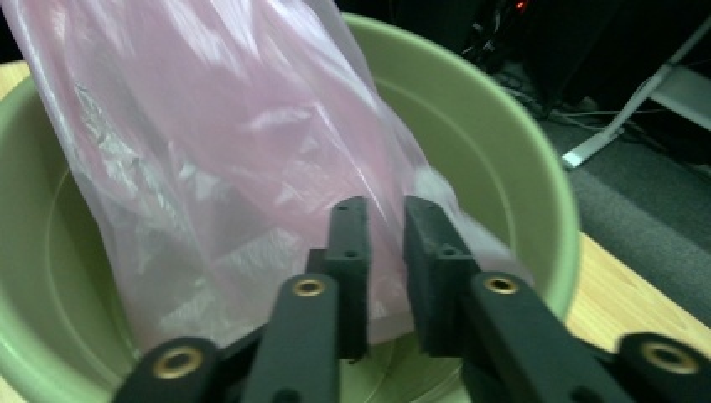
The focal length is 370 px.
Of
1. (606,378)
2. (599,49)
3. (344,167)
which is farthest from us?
(599,49)

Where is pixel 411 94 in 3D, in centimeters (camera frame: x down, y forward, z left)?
(-6.3, 21.7, -3.4)

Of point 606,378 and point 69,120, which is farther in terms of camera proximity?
point 69,120

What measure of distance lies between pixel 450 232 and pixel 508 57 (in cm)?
213.3

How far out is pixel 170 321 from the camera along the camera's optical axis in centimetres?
13.5

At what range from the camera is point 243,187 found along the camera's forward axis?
14.2cm

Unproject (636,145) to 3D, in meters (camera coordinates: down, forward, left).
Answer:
(-0.265, 1.704, -1.327)

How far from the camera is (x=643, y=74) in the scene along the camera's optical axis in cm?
154.1

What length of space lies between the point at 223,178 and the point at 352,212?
2.65 inches

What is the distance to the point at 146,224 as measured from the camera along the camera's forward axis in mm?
132

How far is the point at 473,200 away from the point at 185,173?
145mm

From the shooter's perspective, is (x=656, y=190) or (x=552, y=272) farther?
(x=656, y=190)

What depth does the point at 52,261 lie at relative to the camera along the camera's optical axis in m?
0.13

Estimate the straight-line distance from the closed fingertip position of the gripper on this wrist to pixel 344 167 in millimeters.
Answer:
39

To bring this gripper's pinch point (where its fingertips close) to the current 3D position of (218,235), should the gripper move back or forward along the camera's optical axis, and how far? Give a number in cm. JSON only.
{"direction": "forward", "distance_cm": 2.6}

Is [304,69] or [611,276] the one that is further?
[611,276]

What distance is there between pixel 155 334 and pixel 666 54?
195.8 centimetres

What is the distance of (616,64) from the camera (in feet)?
5.14

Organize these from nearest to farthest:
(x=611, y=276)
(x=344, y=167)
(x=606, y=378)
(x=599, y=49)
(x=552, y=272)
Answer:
1. (x=606, y=378)
2. (x=552, y=272)
3. (x=344, y=167)
4. (x=611, y=276)
5. (x=599, y=49)

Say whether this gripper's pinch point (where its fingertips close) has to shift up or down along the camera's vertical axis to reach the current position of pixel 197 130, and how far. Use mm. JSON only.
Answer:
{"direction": "up", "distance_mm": 35}

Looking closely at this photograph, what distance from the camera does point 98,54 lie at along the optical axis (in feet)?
0.46

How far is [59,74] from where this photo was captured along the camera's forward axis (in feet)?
0.42

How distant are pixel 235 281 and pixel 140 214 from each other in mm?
42

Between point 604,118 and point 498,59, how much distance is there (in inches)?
22.67

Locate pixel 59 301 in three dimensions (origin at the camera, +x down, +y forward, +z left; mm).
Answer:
(33, 121, 99)

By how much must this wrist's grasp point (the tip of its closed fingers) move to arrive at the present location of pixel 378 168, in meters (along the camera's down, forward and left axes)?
(-0.019, 0.029, 0.000)

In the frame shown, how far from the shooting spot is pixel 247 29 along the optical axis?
15.7cm
